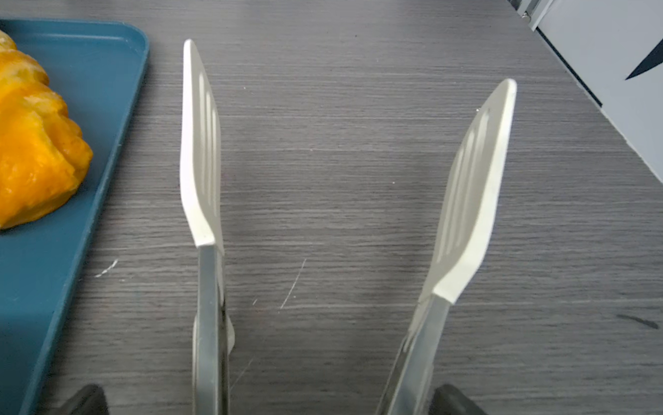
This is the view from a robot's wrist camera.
I want the one farther from the camera, pixel (60,76) or pixel (573,54).
pixel (573,54)
What's the depth of pixel (230,2) in this frame? Roughly is fine.
32 cm
I need to know which of pixel (418,30) and pixel (304,231) is farther from the camera.
pixel (418,30)
